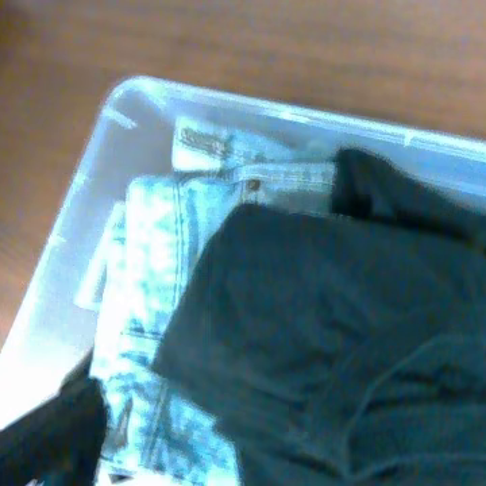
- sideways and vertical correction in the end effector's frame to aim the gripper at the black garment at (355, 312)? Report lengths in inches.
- Right: 1.4 inches, then down: 2.3 inches.
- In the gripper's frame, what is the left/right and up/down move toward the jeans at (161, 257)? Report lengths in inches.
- Left: 3.3 inches, then down: 2.4 inches.
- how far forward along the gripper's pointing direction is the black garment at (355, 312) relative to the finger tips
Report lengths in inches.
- 4.8 inches.
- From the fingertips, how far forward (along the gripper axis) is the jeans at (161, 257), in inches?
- 7.5 inches.
